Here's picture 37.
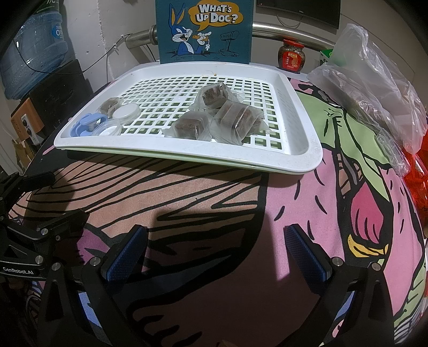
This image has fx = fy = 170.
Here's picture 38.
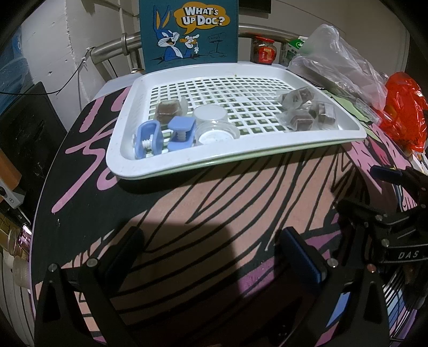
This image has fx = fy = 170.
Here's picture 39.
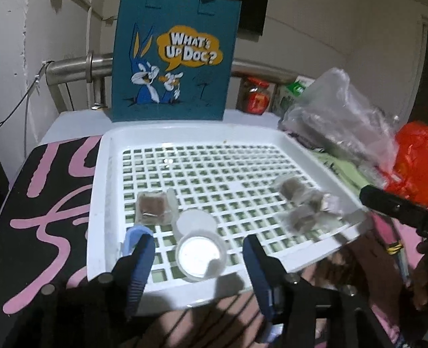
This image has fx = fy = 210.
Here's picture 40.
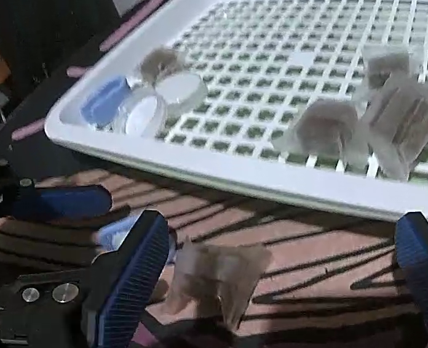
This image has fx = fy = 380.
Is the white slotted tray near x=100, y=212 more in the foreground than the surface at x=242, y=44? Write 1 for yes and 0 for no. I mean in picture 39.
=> 1
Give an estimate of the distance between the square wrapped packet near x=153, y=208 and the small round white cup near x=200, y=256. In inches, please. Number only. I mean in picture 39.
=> 2.3
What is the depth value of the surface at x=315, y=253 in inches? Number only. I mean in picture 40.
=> 6.5
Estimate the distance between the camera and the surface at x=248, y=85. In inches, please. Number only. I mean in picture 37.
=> 9.5
